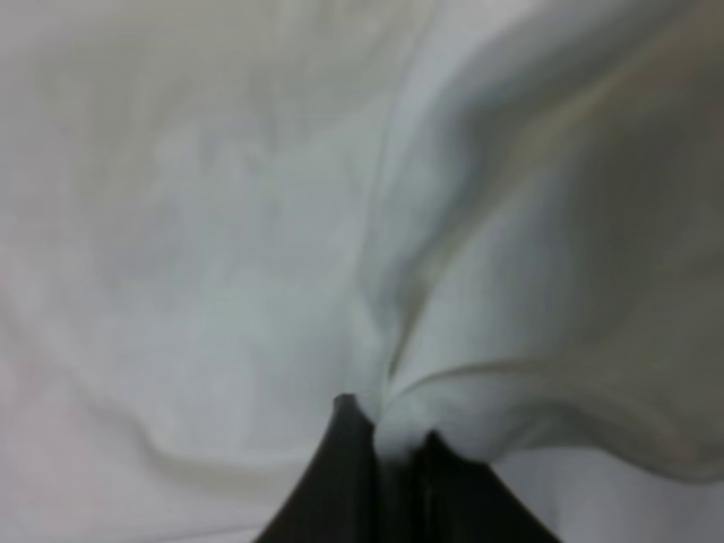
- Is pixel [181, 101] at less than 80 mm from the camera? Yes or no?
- no
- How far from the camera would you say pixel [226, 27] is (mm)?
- 199 mm
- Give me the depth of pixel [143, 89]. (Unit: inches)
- 8 in
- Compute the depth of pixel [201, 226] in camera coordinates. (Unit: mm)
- 215 mm
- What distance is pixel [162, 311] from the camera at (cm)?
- 22 cm
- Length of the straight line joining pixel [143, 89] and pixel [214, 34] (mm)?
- 26 mm
